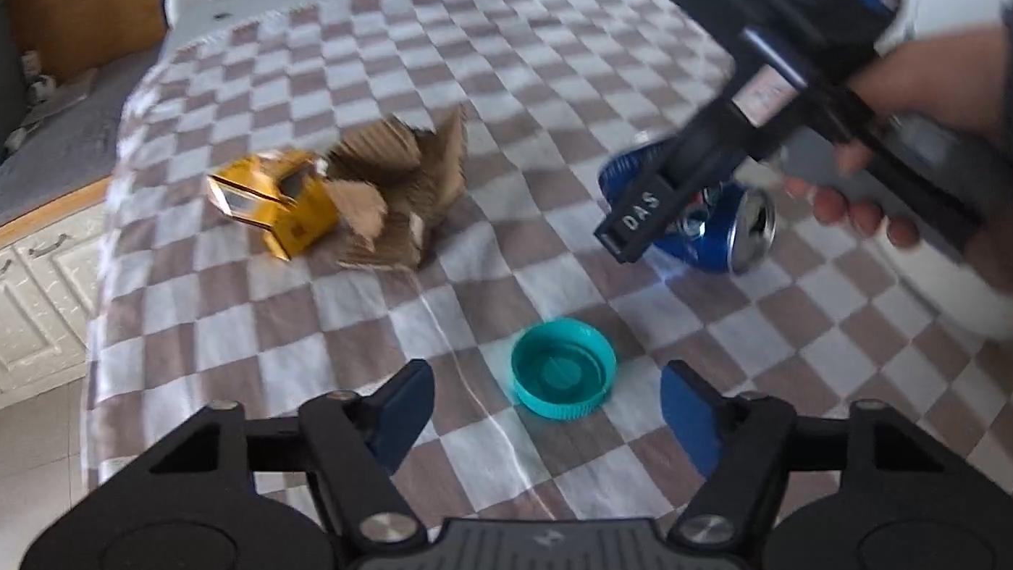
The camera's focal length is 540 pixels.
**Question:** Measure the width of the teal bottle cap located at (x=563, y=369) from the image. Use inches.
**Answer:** about 2.0 inches

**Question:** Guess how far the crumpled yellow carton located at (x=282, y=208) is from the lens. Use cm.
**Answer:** about 30.1 centimeters

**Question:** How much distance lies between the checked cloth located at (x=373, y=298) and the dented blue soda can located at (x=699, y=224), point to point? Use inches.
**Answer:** about 7.2 inches

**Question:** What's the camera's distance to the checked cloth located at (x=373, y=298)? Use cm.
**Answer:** about 28.6 centimeters

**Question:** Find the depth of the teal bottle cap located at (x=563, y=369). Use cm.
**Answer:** about 25.9 centimeters

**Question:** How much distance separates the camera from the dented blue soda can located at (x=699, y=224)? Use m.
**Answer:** about 0.289 meters

